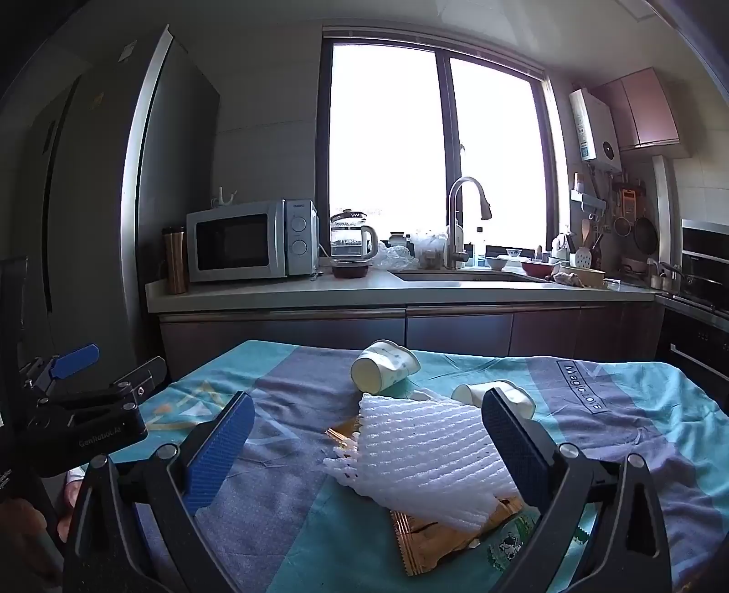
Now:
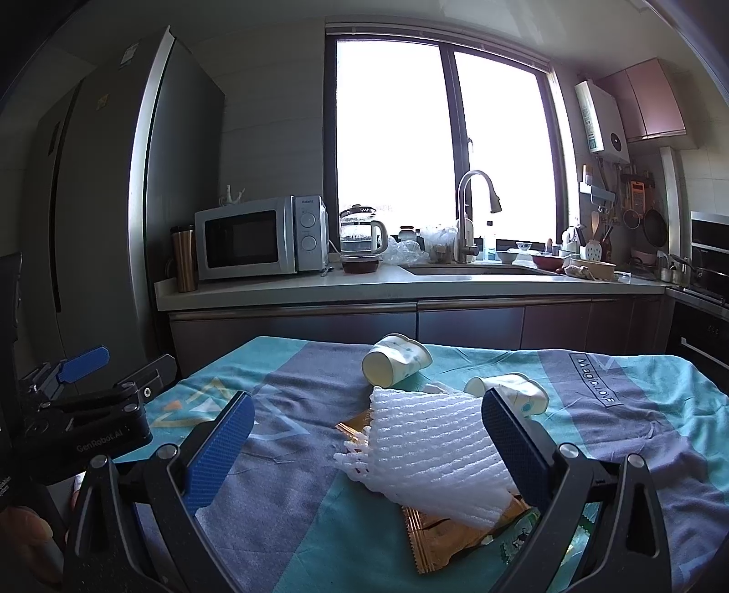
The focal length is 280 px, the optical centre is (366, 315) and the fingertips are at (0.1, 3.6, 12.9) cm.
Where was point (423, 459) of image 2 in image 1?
[411, 465]
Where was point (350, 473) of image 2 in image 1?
[339, 478]
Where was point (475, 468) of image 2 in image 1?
[462, 474]
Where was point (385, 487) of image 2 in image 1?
[373, 491]
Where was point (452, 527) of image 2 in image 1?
[440, 530]
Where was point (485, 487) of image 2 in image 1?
[471, 492]
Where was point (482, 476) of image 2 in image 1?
[469, 482]
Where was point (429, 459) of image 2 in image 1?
[417, 464]
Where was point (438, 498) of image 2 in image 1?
[425, 502]
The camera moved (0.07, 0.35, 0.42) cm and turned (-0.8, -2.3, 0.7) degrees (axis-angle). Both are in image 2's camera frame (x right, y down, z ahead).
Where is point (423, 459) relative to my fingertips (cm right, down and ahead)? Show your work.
In image 1: (411, 465)
Lens distortion: too large to triangulate
Depth ≈ 14.5 cm
Right of the camera ≈ 3.3 cm
Down from the camera ≈ 8.3 cm
From the fingertips = (right, down, depth) - fingertips = (3.3, 8.3, 14.5) - (0.1, 3.6, 12.9) = (3.2, 4.7, 1.6) cm
Would closing now pinch that exact spot? no
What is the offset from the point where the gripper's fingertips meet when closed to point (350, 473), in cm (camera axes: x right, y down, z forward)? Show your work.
In image 1: (339, 478)
Lens distortion: too large to triangulate
Depth ≈ 16.1 cm
Right of the camera ≈ -1.1 cm
Down from the camera ≈ 10.2 cm
From the fingertips = (right, down, depth) - fingertips = (-1.1, 10.2, 16.1) - (0.1, 3.6, 12.9) = (-1.2, 6.6, 3.2) cm
Would closing now pinch that exact spot? no
